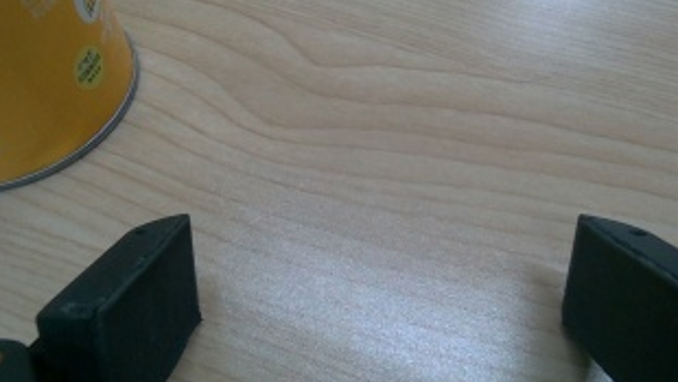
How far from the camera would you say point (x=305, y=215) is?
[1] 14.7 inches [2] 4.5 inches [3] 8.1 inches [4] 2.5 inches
2

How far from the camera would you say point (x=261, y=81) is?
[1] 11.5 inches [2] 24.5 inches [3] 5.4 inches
3

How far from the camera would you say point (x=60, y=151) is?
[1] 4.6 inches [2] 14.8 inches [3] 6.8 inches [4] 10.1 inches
1

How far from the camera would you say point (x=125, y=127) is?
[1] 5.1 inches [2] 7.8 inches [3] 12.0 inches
1

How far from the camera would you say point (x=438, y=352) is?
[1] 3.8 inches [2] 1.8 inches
1

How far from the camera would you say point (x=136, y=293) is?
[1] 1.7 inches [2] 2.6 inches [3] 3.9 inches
2

